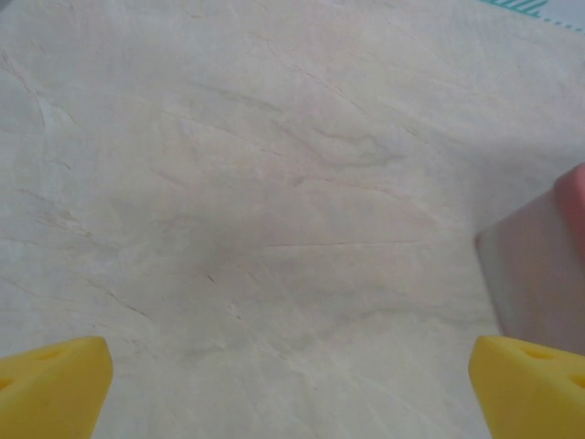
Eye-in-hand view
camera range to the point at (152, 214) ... 22.2 cm
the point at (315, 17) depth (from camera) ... 32.8 cm
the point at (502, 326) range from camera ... 22.4 cm
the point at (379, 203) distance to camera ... 24.9 cm
